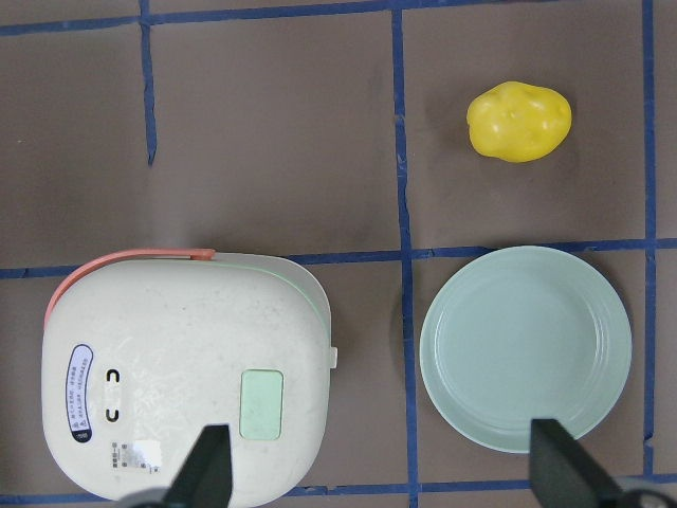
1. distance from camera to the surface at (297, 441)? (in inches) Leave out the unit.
12.4
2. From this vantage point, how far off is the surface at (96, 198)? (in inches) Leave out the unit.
19.3
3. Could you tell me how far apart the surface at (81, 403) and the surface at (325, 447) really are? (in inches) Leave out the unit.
10.3
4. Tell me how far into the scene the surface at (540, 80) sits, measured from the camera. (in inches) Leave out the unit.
18.4
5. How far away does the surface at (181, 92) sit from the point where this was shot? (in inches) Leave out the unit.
18.9
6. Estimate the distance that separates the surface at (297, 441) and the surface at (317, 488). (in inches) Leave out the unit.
8.8
